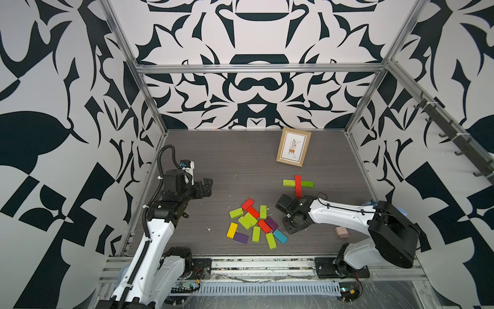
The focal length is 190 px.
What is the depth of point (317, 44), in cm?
87.8
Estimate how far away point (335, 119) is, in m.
1.215
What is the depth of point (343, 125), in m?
1.256
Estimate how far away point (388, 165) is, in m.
0.934
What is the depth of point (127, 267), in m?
0.726
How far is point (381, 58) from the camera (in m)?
0.923
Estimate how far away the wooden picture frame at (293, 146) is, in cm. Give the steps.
Edge pixels: (289, 164), (297, 129)
Actual span ≈ 19.3 cm
Span in pixels = √((297 - 289)² + (164 - 129)²) = 36 px
Depth = focal length × actual span / span in pixels = 190 × 19.3 / 36 = 101.9 cm
